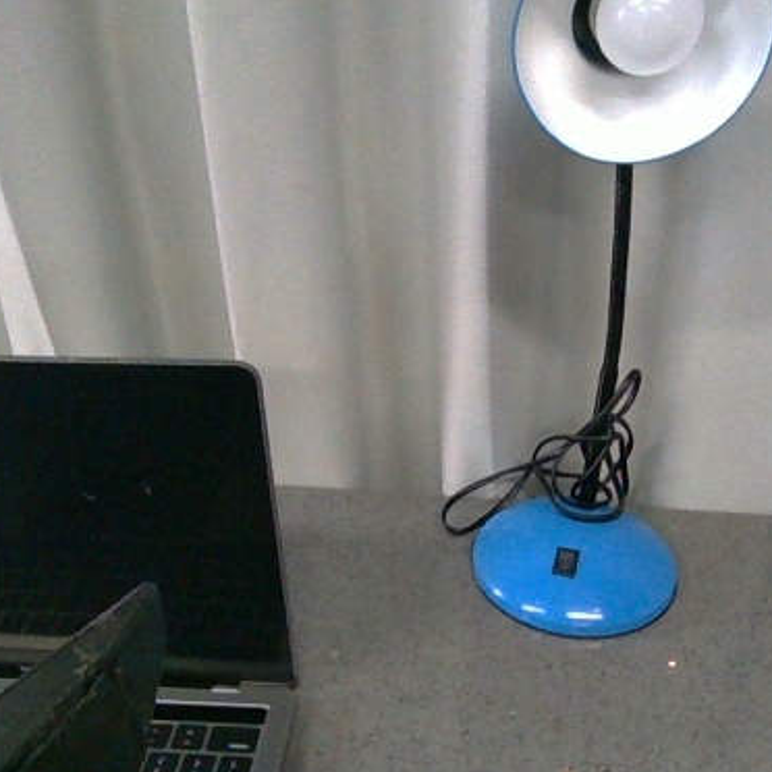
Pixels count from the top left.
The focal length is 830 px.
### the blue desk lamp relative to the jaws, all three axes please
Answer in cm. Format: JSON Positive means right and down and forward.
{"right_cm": 9.3, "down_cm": -4.3, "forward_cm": 33.4}

